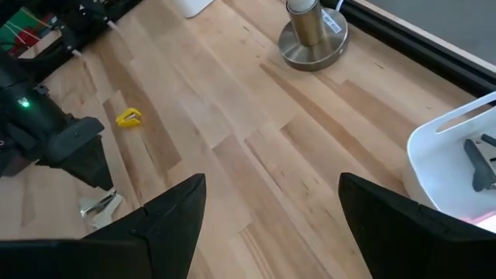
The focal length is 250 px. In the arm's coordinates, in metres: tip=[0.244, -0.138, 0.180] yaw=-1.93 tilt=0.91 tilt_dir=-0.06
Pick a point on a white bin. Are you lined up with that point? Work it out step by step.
White bin: pixel (449, 147)
Going straight down, the gripper lands at: (325, 235)
Gap right in the picture ≈ 0.136 m
Gap up in the picture ≈ 0.078 m
Picture right, in the arm's axes = (cos(yaw), sin(yaw)) = (cos(-1.93), sin(-1.93)) = (-0.352, -0.936)
Picture up, in the arm's axes = (-sin(yaw), cos(yaw)) = (0.936, -0.352)
Move = gap right × picture right + gap up × picture up = 0.136 × (-0.352, -0.936) + 0.078 × (0.936, -0.352) = (0.025, -0.155) m
Target = tip + move = (0.244, -0.138) + (0.025, -0.155) = (0.269, -0.293) m
Distance to move = √(0.025² + (-0.155)²) = 0.157 m
Lined up (within 0.02 m)? 0.157 ≥ 0.02, so no
